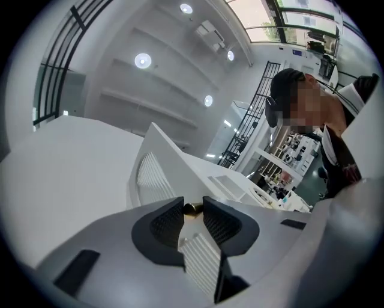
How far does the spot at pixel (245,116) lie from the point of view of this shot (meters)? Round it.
4.27
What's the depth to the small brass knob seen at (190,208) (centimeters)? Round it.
10
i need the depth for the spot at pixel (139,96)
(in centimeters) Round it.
299
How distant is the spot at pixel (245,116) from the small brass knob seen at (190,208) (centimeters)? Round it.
541
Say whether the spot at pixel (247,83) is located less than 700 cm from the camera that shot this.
yes
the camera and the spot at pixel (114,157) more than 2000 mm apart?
no
